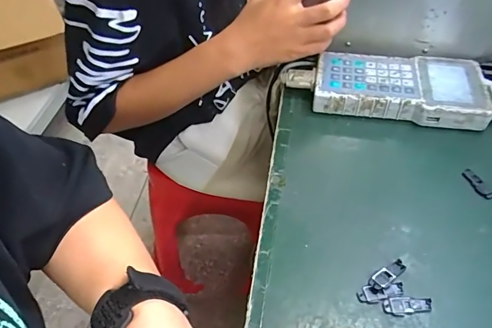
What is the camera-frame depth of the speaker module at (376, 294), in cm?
33.7
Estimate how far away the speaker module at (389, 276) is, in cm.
34.5
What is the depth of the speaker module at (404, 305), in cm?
32.9
